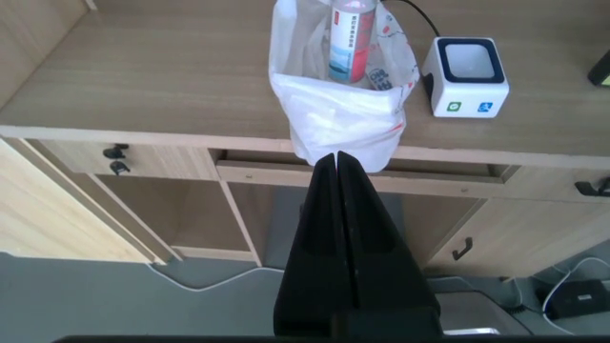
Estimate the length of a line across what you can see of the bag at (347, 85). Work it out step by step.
Real span ≈ 17.5 cm
Opposite edges: (270, 81), (411, 89)
Apparent span = √((411 - 270)² + (89 - 81)²) = 141 px
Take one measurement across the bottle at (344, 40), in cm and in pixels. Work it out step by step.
Real span ≈ 5.1 cm
Opposite edges: (330, 40), (369, 42)
Apparent span = √((369 - 330)² + (42 - 40)²) = 39 px
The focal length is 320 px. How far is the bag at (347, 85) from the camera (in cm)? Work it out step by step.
Depth = focal length · real span / apparent span = 320 · 17.5 / 141 = 39.7 cm
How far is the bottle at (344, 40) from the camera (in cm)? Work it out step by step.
Depth = focal length · real span / apparent span = 320 · 5.1 / 39 = 41.8 cm
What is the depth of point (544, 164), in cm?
46.2
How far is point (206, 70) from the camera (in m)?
0.549
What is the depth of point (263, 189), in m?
0.979
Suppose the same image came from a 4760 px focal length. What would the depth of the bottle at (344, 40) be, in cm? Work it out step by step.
Depth = focal length · real span / apparent span = 4760 · 5.1 / 39 = 622.5 cm
